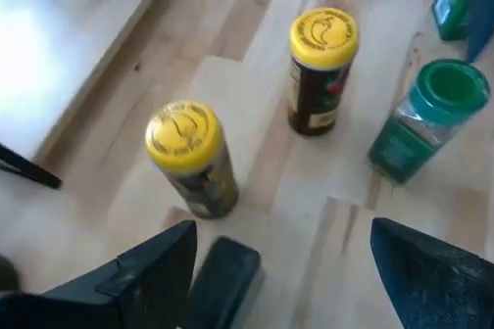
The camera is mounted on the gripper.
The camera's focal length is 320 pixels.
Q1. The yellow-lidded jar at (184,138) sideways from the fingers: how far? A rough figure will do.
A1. 2in to the left, roughly.

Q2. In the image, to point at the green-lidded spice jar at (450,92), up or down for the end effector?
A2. Up, in the camera frame.

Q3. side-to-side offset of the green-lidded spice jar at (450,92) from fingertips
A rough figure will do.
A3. Close to 4in to the right.

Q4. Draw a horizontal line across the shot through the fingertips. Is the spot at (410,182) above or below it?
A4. In the shot, the spot at (410,182) is above the fingertips.

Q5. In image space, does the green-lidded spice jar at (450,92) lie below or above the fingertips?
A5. The green-lidded spice jar at (450,92) appears above the fingertips in the photo.

